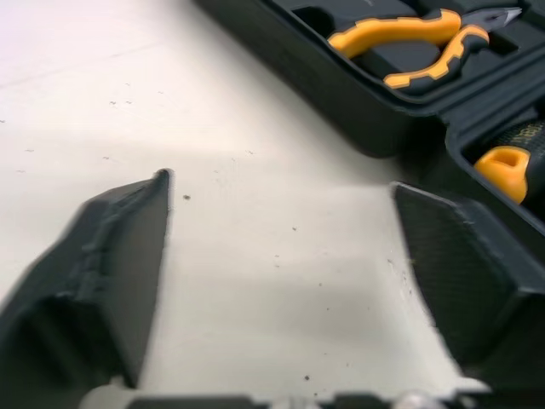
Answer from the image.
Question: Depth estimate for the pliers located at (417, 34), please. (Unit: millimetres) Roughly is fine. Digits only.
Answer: 171

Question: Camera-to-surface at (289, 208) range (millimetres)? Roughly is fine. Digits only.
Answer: 126

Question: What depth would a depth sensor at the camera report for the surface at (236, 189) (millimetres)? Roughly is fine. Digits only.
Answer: 128

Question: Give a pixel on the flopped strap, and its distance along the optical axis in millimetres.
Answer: No flopped strap in this image.

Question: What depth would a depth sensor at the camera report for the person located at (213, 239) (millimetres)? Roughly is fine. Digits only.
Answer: No person in view.

